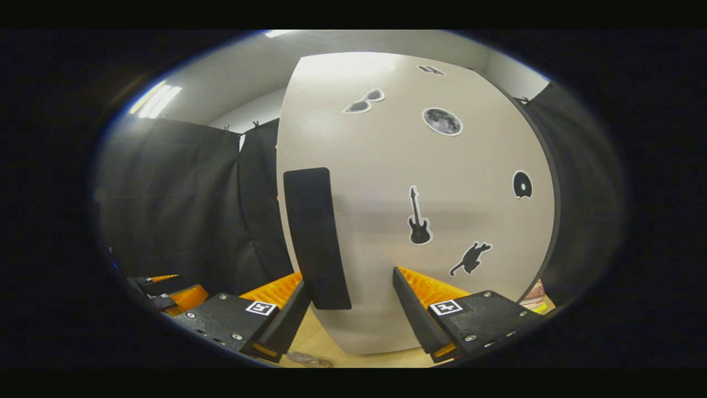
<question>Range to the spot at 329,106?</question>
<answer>15.6 centimetres.</answer>
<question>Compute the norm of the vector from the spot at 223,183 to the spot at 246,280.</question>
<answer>86.6 centimetres.</answer>
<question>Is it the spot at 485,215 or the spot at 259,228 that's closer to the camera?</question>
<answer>The spot at 485,215.</answer>
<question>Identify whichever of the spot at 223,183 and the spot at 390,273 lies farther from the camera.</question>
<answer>The spot at 223,183.</answer>
